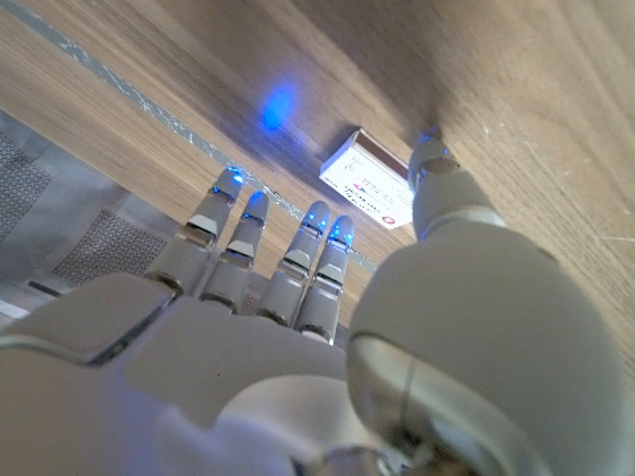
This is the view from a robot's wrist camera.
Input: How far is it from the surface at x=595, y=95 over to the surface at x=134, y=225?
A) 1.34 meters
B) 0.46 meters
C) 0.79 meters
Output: B
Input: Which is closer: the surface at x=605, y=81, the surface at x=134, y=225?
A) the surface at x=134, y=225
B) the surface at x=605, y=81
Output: B
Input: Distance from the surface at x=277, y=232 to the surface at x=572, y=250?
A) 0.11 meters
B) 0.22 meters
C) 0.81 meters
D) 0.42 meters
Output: B
